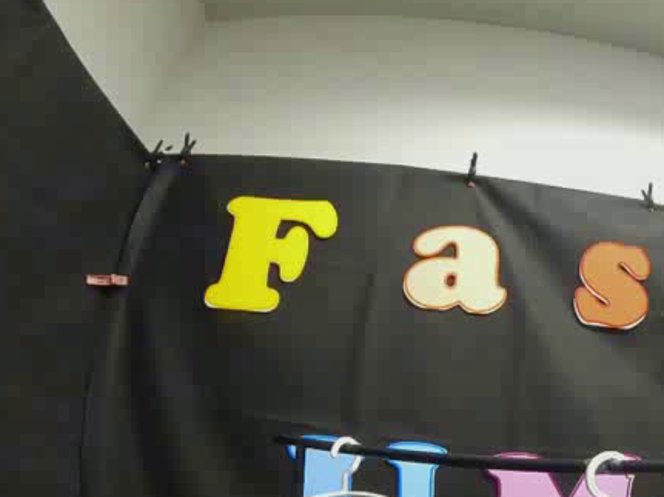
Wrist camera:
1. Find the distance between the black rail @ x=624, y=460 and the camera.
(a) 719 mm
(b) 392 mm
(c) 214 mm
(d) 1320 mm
b
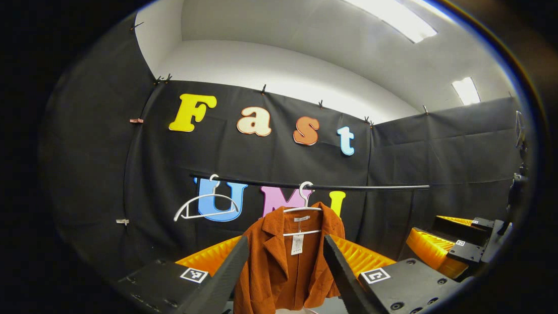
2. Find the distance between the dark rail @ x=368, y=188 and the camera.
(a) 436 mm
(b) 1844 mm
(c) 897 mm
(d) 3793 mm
a
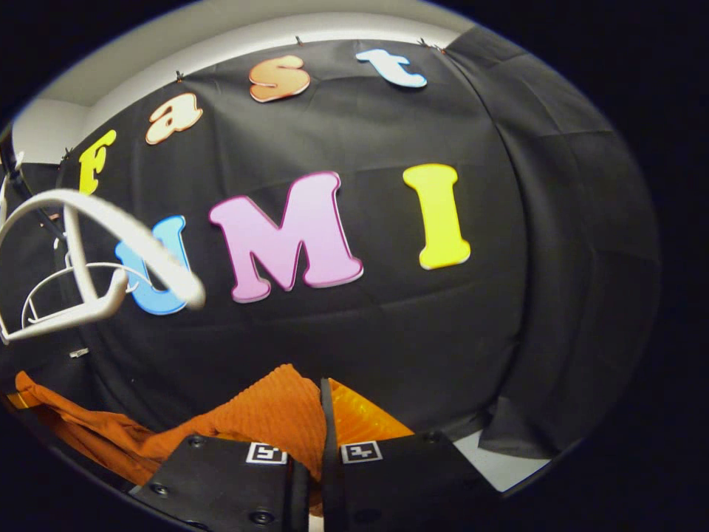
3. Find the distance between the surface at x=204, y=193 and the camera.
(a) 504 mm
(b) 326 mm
a
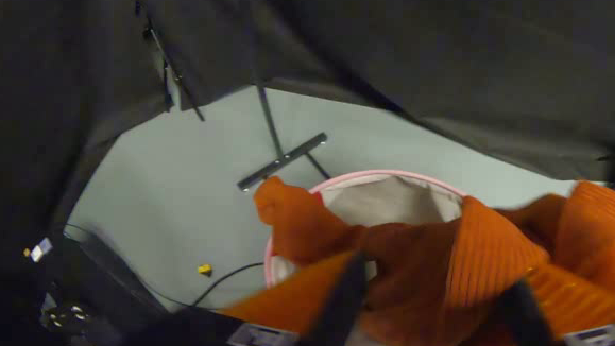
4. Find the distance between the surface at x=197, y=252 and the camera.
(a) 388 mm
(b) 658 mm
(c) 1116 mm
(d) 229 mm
c
